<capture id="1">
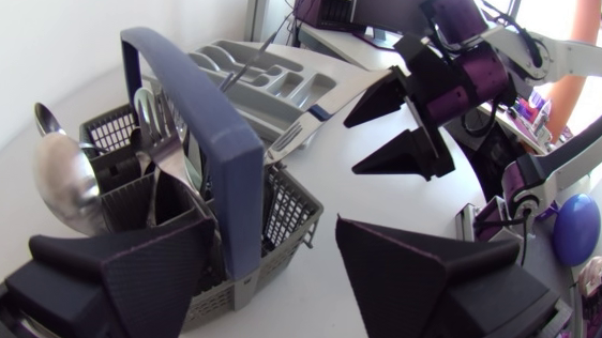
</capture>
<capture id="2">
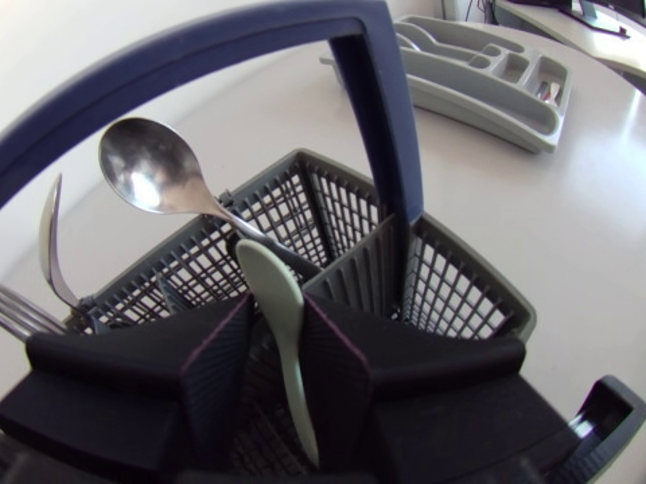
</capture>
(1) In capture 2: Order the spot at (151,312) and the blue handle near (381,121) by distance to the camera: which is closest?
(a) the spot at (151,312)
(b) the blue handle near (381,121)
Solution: b
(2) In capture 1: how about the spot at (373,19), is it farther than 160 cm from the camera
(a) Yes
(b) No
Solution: b
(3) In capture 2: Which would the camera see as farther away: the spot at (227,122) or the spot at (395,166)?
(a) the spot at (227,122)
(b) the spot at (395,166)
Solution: a
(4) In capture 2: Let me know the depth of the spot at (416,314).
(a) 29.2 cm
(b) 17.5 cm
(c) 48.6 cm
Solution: b
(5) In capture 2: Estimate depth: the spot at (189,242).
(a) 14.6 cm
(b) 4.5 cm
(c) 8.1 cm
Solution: a
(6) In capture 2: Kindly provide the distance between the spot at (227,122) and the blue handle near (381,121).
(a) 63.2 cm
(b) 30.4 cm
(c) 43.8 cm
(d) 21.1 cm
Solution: c
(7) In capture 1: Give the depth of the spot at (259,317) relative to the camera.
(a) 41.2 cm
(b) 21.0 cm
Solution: b
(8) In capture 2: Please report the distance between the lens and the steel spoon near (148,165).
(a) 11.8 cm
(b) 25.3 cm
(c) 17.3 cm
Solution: a
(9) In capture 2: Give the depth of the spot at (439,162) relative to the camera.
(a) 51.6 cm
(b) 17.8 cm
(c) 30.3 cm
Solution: c
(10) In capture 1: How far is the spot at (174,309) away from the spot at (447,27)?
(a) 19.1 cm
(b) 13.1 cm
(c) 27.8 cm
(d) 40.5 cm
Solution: c
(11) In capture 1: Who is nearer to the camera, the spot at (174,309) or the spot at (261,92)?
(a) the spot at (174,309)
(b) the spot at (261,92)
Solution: a
